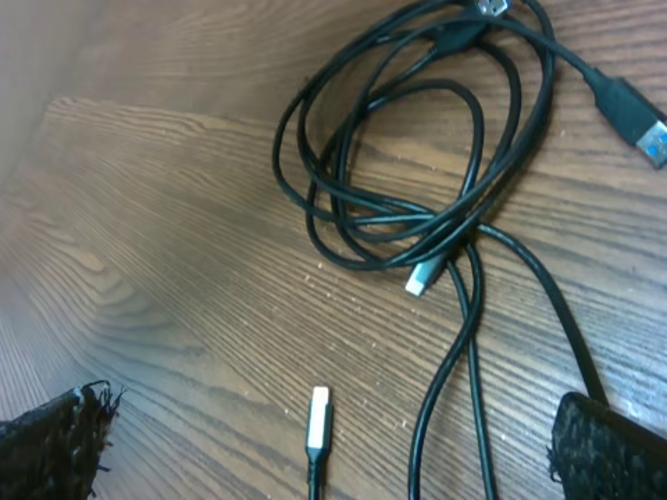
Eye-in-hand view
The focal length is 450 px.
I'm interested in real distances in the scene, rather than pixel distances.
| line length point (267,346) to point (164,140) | 27.1 centimetres |
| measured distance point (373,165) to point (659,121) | 13.8 centimetres |
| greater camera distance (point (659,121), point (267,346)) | point (267,346) |
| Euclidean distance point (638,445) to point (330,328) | 17.8 centimetres |
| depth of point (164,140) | 43.8 centimetres |
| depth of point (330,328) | 24.1 centimetres |
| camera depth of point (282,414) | 23.9 centimetres |
